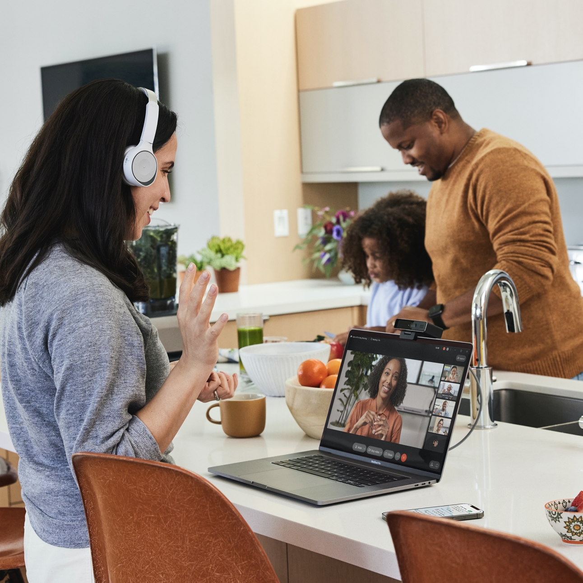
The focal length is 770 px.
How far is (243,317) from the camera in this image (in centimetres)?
207

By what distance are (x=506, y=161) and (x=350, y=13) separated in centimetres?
192

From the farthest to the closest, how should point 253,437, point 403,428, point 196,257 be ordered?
point 196,257
point 253,437
point 403,428

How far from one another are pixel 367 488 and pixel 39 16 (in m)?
4.33

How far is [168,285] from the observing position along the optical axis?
2580 millimetres

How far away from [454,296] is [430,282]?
0.39 m

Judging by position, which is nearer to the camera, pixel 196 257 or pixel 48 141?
pixel 48 141

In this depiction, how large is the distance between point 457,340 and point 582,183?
1487 mm

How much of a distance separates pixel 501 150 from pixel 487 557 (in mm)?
1508

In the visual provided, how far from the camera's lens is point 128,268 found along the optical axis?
42.9 inches

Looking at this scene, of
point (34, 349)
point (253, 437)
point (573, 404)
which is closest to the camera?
point (34, 349)

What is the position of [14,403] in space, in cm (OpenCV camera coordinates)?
(-38, 16, 107)

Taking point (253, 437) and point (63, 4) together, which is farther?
point (63, 4)

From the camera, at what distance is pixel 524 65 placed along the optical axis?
10.1ft

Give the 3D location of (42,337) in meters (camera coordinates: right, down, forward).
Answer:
(-0.31, 0.06, 0.96)

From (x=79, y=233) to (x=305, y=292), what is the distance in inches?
99.9

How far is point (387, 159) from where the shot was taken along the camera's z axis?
11.8 ft

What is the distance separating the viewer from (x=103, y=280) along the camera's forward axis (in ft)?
3.19

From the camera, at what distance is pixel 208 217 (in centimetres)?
381

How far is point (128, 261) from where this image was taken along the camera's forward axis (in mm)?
1116

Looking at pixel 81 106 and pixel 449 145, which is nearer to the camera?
pixel 81 106

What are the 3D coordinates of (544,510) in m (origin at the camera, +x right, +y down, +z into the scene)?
(0.33, 0.28, 1.00)

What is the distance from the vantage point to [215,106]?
3.69 m
